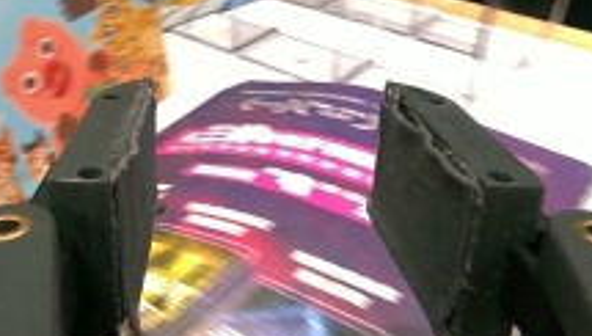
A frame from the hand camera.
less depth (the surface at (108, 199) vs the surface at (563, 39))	surface at (108, 199)
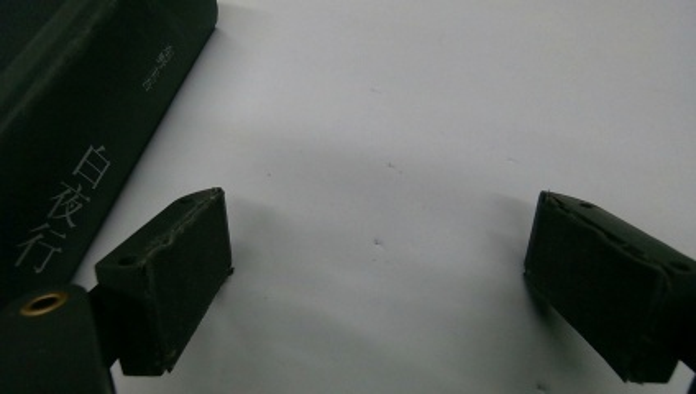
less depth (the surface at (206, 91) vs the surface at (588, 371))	surface at (588, 371)
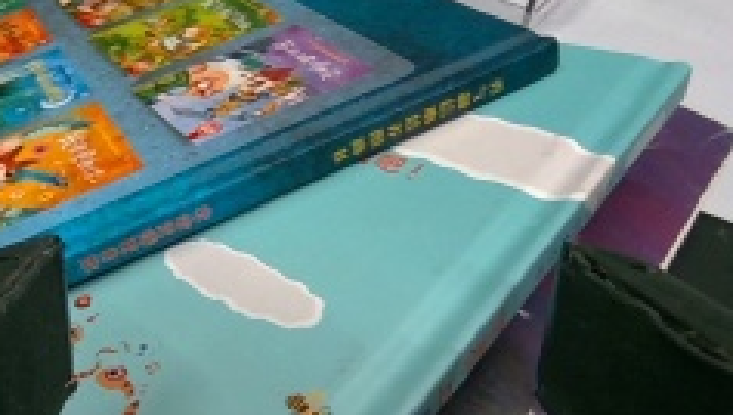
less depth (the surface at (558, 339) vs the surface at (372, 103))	surface at (558, 339)
